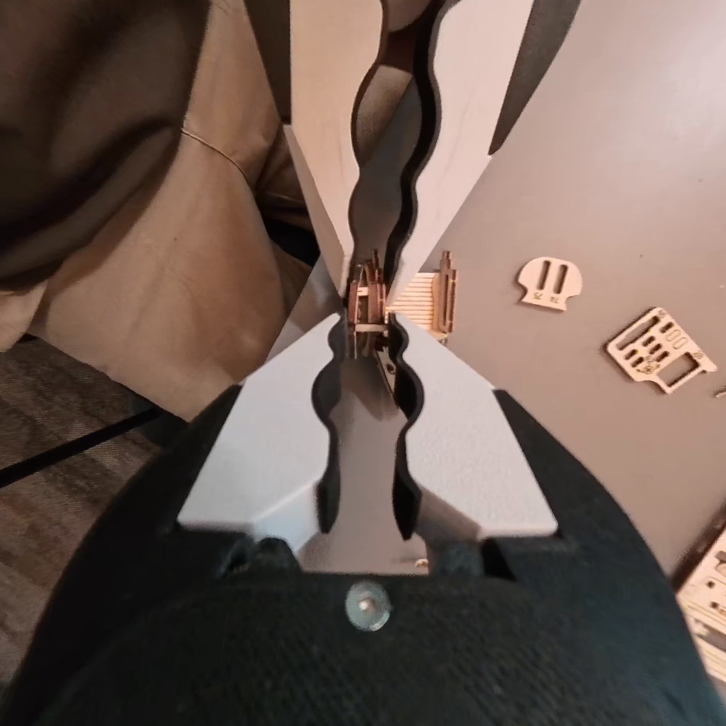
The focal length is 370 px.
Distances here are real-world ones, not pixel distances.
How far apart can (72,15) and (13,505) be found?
151.9 cm

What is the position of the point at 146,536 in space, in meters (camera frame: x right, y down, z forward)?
(-0.035, 0.028, 0.064)

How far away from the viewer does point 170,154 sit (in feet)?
0.877

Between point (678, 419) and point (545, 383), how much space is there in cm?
6.0

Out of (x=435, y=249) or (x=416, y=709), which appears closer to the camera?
(x=416, y=709)

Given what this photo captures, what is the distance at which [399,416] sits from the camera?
19.1cm

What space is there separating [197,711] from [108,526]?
0.035 metres

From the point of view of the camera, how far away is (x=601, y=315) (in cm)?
16.7

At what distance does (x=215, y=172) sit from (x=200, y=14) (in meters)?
0.097

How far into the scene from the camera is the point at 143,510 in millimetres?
67

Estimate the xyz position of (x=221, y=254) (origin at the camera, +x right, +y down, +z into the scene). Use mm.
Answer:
(-113, -88, 298)

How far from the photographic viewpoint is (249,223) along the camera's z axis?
30.0 centimetres

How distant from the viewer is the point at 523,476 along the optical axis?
0.237 ft

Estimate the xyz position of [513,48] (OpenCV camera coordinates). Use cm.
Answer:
(4.3, -9.0, 10.1)

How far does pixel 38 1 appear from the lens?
6.64 inches

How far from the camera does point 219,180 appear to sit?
11.18 inches

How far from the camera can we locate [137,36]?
21.2cm

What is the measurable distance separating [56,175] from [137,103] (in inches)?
2.55

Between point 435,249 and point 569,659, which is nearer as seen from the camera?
point 569,659
